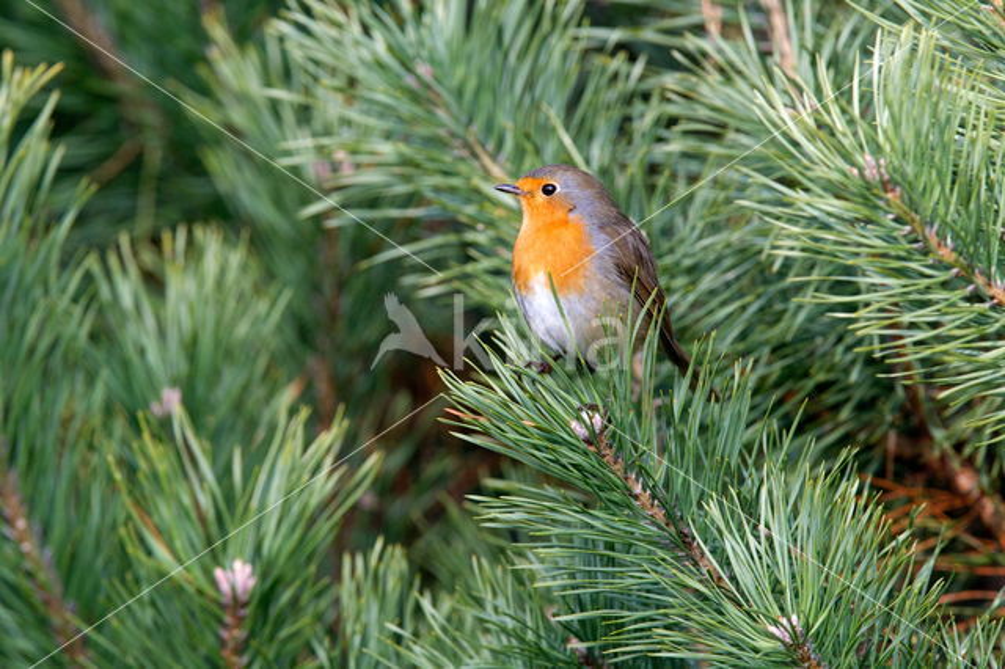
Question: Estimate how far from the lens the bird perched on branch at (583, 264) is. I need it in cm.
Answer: 87.7cm.

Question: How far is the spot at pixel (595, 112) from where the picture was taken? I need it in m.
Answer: 0.821m.

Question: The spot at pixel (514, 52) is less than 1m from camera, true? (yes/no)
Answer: Yes.

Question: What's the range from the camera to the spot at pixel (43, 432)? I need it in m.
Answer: 0.763m.

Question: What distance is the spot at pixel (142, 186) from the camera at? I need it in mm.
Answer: 961mm.

